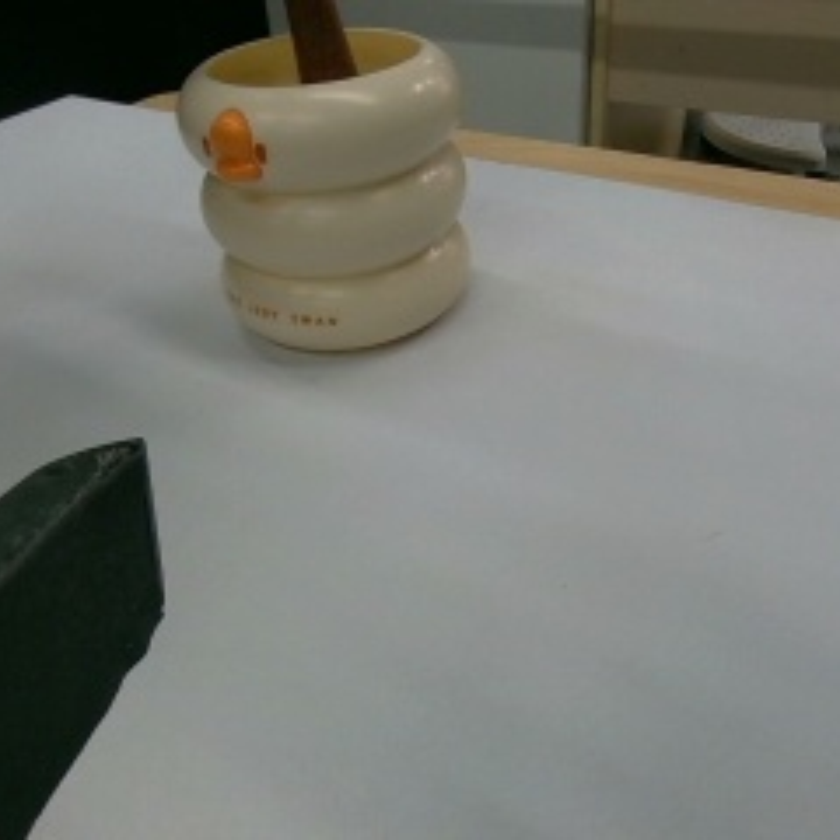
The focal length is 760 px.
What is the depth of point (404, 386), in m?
0.28
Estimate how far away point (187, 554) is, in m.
0.22
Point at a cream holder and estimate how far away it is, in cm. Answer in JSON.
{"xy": [334, 183], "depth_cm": 25.3}
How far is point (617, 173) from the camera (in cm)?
45.8
